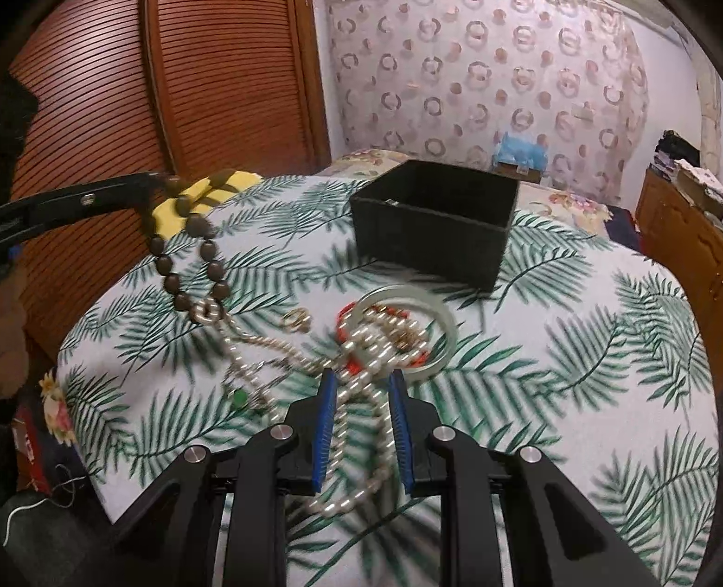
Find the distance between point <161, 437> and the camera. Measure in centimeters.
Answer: 13.6 centimeters
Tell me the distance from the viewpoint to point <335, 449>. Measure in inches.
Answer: 5.2 inches
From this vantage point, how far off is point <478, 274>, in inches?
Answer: 8.0 inches
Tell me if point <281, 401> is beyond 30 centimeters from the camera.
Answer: nope
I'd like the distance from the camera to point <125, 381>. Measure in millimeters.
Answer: 171 millimeters
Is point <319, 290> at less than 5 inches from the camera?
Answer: nope
